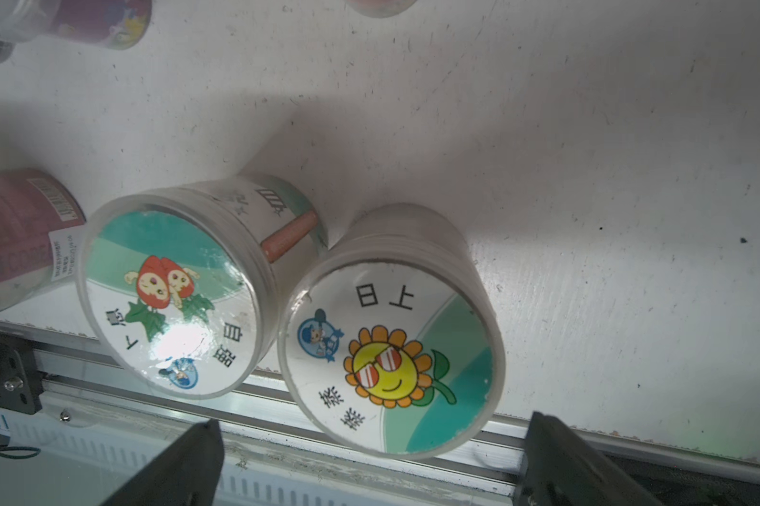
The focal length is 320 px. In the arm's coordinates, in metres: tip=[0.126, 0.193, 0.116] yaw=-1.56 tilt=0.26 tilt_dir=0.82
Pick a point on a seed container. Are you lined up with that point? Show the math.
Seed container: pixel (391, 341)
Spot straight below the gripper: (363, 404)
Error right in the picture ≈ 0.008 m
Error up in the picture ≈ 0.023 m
Picture right, in the arm's axes = (cos(yaw), sin(yaw)) = (cos(-1.56), sin(-1.56)) = (0.011, -1.000)
Picture up, in the arm's axes = (-sin(yaw), cos(yaw)) = (1.000, 0.011)
Move = error right × picture right + error up × picture up = 0.008 × (0.011, -1.000) + 0.023 × (1.000, 0.011) = (0.023, -0.008) m
Target = tip + move = (0.126, 0.193) + (0.023, -0.008) = (0.149, 0.185) m
Length of the move = √(0.023² + (-0.008)²) = 0.024 m
Lined up (within 0.02 m)? 0.024 ≥ 0.02, so no
